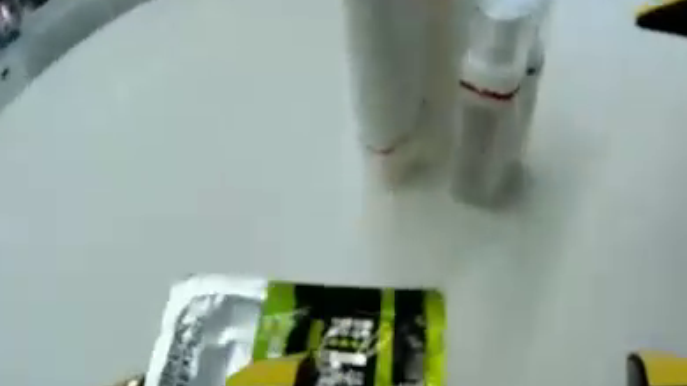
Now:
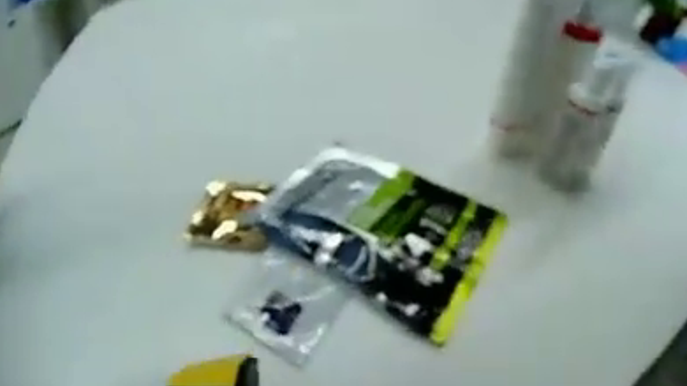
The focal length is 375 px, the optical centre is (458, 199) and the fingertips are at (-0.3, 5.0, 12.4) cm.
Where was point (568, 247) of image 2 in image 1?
[531, 289]
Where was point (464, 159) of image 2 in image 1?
[351, 218]
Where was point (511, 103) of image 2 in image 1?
[380, 113]
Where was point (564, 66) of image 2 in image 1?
[441, 26]
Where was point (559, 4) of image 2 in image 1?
out of view
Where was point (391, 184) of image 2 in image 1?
[270, 311]
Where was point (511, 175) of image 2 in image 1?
[420, 207]
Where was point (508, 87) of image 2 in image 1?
[367, 92]
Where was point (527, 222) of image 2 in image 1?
[469, 277]
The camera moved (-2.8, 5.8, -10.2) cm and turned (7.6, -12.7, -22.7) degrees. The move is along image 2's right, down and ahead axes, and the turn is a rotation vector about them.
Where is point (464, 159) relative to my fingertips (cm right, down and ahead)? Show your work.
Same point in image 1: (351, 218)
Lens distortion: small
Without the rotation = (351, 218) rotated by (-7.6, 12.7, 22.7) degrees = (426, 240)
Disparity in y = 240 - 159 = 81 px
Pixels from centre = 240 - 199 = 41 px
Depth = (focal length * move down - pixels from centre * move ahead) / disparity = (375 * 5.8 - 41 * (-10.2)) / 81 = (2175 - (-418.2)) / 81 = 2593.2 / 81 = 32.0 cm
Right of the camera = (x - centre x) * depth / focal length = (464 - 458) * 32.0 / 375 = 0.5 cm
Down from the camera = (y - centre y) * depth / focal length = (159 - 199) * 32.0 / 375 = -3.4 cm
From the fingertips = (right, down, depth) - fingertips = (0.5, -3.4, 32.0) - (-0.3, 5.0, 12.4) = (0.8, -8.4, 19.6) cm
Between the fingers? no
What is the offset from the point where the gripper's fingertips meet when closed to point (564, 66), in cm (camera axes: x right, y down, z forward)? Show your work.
Same point in image 1: (441, 26)
Lens distortion: too large to triangulate
Depth by eye: about 29.9 cm
Right of the camera: about 9.1 cm
Down from the camera: about -11.4 cm
From the fingertips = (right, down, depth) - fingertips = (9.1, -11.4, 29.9) - (-0.3, 5.0, 12.4) = (9.4, -16.4, 17.5) cm
Between the fingers? no
